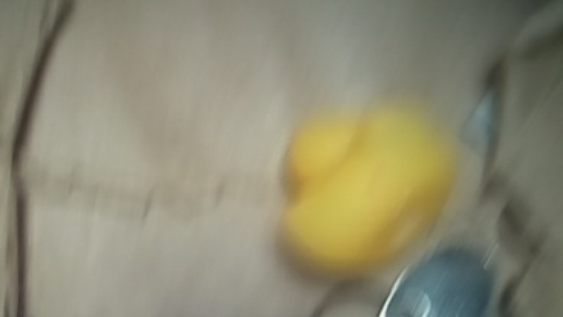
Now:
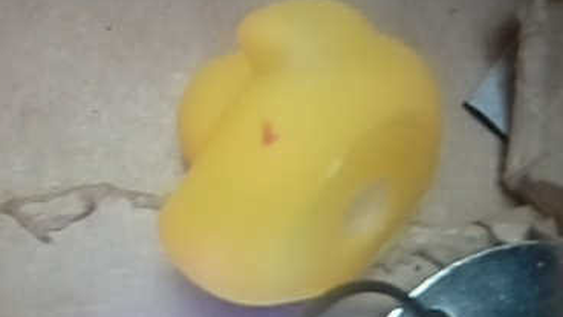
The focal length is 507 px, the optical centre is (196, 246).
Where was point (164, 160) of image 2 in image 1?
[262, 165]
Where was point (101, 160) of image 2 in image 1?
[221, 165]
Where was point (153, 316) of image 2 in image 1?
[257, 268]
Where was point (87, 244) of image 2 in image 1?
[214, 221]
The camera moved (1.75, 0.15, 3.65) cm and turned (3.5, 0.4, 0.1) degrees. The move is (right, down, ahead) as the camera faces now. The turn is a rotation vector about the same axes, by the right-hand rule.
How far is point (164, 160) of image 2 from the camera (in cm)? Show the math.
Same point in image 1: (262, 165)
Lens distortion: small
With the camera's turn undone = (262, 165) rotated by (-3.5, -0.4, -0.1) degrees = (258, 196)
Shift in x = 258 - 164 = 94 px
Pixels from centre = 258 - 196 = 62 px
Depth = (focal length * move right - pixels from centre * move ahead) / shift = (507 * 1.75 - 62 * 3.65) / 94 = (887.25 - 226.3) / 94 = 660.95 / 94 = 7.0 cm
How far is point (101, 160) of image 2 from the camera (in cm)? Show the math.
Same point in image 1: (221, 165)
Lens distortion: small
With the camera's turn undone = (221, 165) rotated by (-3.5, -0.4, -0.1) degrees = (217, 196)
Shift in x = 217 - 101 = 116 px
Pixels from centre = 217 - 196 = 21 px
Depth = (focal length * move right - pixels from centre * move ahead) / shift = (507 * 1.75 - 21 * 3.65) / 116 = (887.25 - 76.65) / 116 = 810.6 / 116 = 7.0 cm
